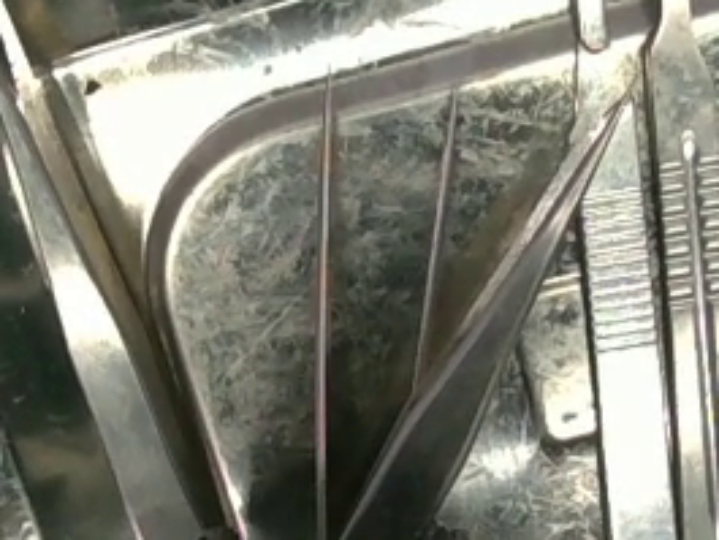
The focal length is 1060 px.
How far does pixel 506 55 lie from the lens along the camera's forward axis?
148mm

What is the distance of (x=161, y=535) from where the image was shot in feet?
0.519

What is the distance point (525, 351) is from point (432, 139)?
33mm

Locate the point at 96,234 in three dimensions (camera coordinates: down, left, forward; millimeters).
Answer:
(-5, 37, 153)

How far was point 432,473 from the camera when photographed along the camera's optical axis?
155 millimetres

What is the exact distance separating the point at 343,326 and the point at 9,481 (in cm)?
5.5

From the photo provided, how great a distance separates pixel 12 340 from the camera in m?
0.154

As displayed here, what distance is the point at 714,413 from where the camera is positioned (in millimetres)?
154

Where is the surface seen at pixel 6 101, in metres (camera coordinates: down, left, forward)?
(-0.023, 0.049, 0.150)

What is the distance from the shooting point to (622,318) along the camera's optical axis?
15.2 centimetres

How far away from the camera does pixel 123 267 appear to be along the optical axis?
0.505 ft

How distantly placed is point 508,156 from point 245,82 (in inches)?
1.49

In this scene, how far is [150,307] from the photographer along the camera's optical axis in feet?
0.508

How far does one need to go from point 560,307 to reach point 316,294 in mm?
35

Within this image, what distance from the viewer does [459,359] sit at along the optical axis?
6.01 inches

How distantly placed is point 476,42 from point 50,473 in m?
0.088

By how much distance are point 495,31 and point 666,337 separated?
0.050 meters

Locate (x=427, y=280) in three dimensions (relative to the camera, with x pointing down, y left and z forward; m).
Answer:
(0.002, -0.010, 0.153)
